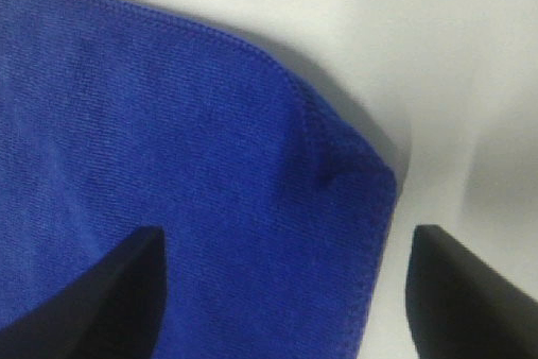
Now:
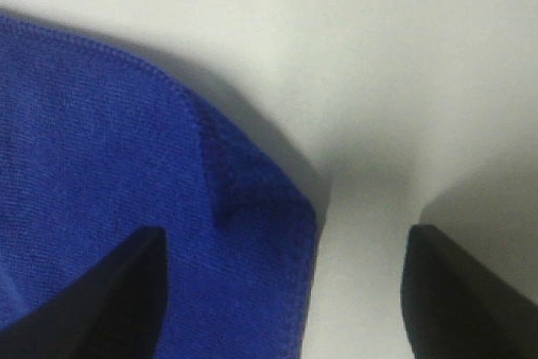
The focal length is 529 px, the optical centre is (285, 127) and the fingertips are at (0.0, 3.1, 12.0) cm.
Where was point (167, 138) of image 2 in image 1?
[257, 112]
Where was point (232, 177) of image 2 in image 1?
[333, 146]
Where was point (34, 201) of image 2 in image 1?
[121, 166]
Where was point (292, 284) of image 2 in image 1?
[368, 245]
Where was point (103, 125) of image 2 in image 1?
[197, 99]
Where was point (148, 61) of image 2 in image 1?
[249, 42]
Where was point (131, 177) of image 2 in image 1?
[219, 147]
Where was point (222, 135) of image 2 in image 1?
[321, 109]
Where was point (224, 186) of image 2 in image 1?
[326, 153]
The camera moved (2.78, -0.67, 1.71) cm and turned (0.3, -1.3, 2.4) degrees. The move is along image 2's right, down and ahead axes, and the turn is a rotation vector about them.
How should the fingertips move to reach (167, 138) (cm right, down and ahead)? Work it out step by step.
In image 1: (257, 112)
Lens distortion: small
With the camera's turn undone = (257, 112) rotated by (-0.3, 1.3, -2.4) degrees = (268, 116)
Parallax in x = 268 - 167 = 101 px
Pixels from centre = 268 - 285 = -17 px
Depth = (focal length × move right - pixels from centre × move ahead) / parallax = (529 × 2.78 - (-17) × 1.71) / 101 = (1470.62 - (-29.07)) / 101 = 1499.69 / 101 = 14.8 cm
Right of the camera = (x - centre x) × depth / focal length = (167 - 285) × 14.8 / 529 = -3.3 cm
Down from the camera = (y - centre y) × depth / focal length = (138 - 127) × 14.8 / 529 = 0.3 cm
Offset = (right, down, depth) - fingertips = (-3.3, 0.3, 14.8) - (0.0, 3.1, 12.0) = (-3.3, -2.8, 2.8) cm
Between the fingers? no
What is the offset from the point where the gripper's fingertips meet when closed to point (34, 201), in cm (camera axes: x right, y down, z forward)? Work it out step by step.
In image 1: (121, 166)
Lens distortion: small
With the camera's turn undone = (121, 166) rotated by (-0.3, 1.3, -2.4) degrees = (136, 175)
Parallax in x = 136 - 34 = 102 px
Pixels from centre = 136 - 285 = -149 px
Depth = (focal length × move right - pixels from centre × move ahead) / parallax = (529 × 2.78 - (-149) × 1.71) / 102 = (1470.62 - (-254.79)) / 102 = 1725.41 / 102 = 16.9 cm
Right of the camera = (x - centre x) × depth / focal length = (34 - 285) × 16.9 / 529 = -8.0 cm
Down from the camera = (y - centre y) × depth / focal length = (201 - 127) × 16.9 / 529 = 2.4 cm
Offset = (right, down, depth) - fingertips = (-8.0, 2.4, 16.9) - (0.0, 3.1, 12.0) = (-8.0, -0.7, 4.9) cm
Between the fingers? no
